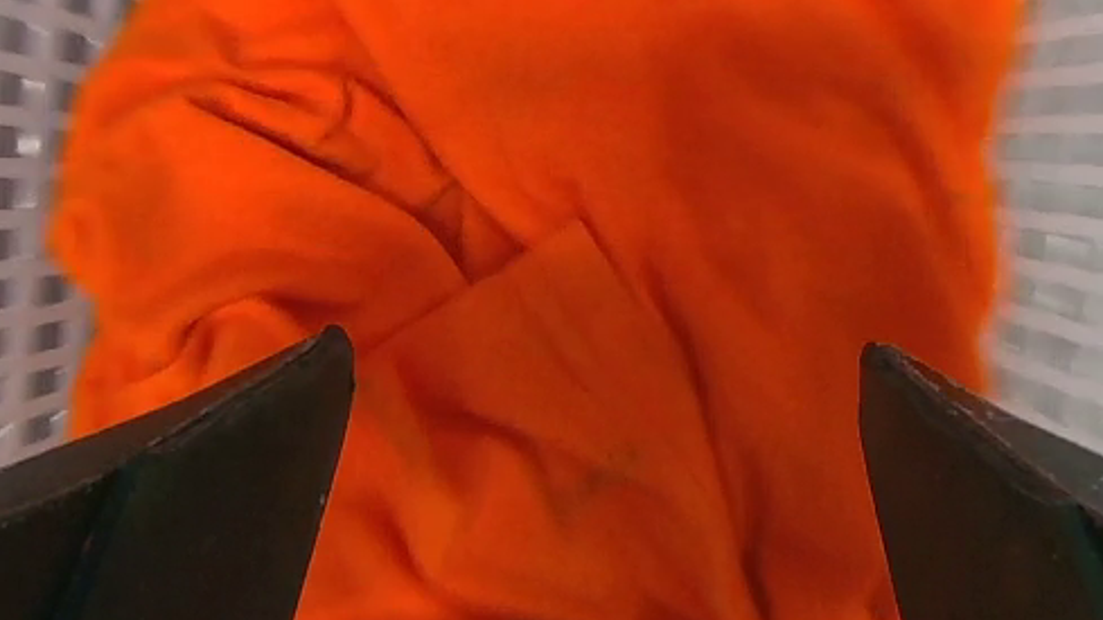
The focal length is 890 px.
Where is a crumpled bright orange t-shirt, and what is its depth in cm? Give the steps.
Pixel: (574, 134)
Edge pixels: (62, 264), (995, 264)
Size in the image = 995 − 62 = 933 px
Physical size ≈ 20.7 cm
Depth = focal length × physical size / size in the image = 890 × 20.7 / 933 = 19.7 cm
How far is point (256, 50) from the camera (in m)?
0.194
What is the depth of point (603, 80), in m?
0.199
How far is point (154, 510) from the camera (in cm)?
8.9
